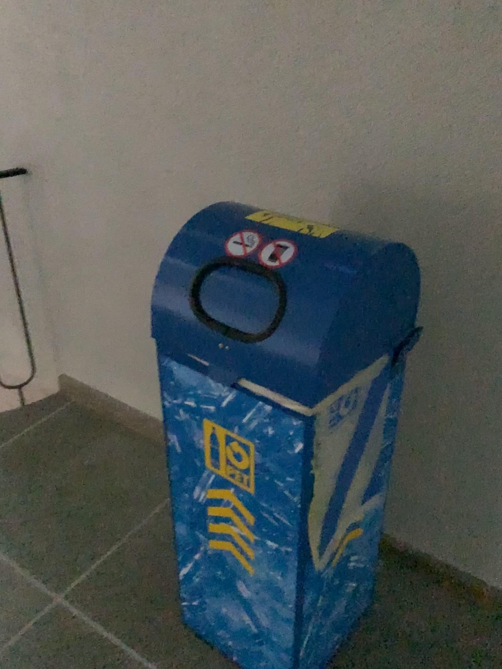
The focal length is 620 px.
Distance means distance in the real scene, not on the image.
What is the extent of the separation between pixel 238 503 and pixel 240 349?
378mm

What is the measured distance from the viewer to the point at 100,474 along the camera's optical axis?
214 centimetres

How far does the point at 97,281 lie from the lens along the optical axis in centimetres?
216

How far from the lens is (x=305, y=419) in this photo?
1039mm

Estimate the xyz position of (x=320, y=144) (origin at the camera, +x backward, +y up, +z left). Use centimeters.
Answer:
(-144, 44, -16)

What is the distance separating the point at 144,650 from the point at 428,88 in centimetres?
148

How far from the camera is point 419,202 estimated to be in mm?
1356

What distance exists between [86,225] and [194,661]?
53.3 inches

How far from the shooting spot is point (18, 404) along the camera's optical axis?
275 cm

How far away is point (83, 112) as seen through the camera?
1.85m

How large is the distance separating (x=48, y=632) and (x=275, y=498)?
34.4 inches

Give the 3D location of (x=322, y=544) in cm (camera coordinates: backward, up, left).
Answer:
(-129, -44, -15)

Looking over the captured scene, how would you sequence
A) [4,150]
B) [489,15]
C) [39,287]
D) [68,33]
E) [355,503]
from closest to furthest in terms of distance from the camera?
[489,15]
[355,503]
[68,33]
[4,150]
[39,287]

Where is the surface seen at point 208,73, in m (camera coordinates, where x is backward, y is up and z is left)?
(-1.53, 0.64, 0.10)

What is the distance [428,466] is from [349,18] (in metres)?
1.09

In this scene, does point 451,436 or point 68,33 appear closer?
point 451,436

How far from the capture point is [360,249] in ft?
3.39

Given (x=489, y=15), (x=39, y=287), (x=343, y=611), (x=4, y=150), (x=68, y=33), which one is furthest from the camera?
(x=39, y=287)

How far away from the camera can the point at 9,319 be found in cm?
266

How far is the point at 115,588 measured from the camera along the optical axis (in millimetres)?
1735

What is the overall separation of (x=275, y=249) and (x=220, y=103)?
2.13ft

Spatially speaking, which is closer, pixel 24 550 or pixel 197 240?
pixel 197 240
